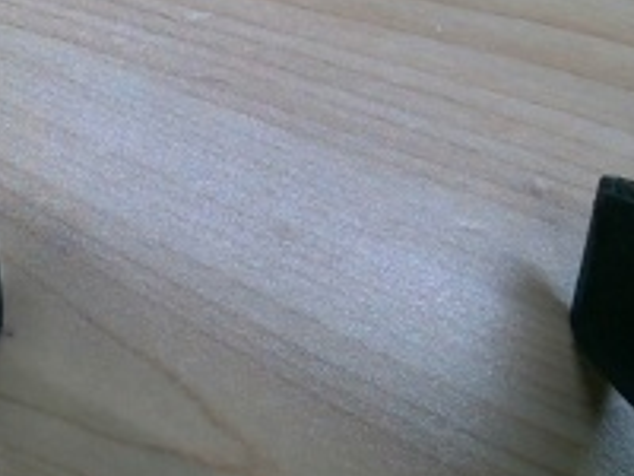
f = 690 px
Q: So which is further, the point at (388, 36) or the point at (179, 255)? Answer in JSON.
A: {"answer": "point at (388, 36)"}
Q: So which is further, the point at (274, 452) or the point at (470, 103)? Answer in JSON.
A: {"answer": "point at (470, 103)"}
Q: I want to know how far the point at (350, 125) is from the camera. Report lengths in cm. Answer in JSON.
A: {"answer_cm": 11.6}
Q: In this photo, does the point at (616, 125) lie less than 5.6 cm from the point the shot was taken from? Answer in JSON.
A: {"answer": false}
